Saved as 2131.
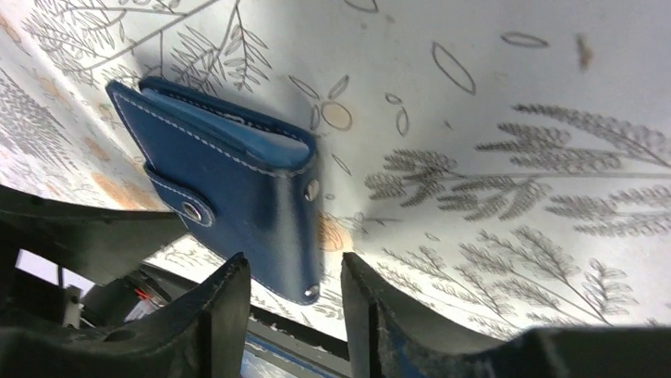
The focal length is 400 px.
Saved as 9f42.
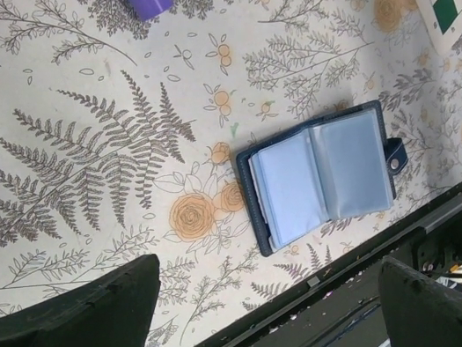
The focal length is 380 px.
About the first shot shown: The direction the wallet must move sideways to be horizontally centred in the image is right.
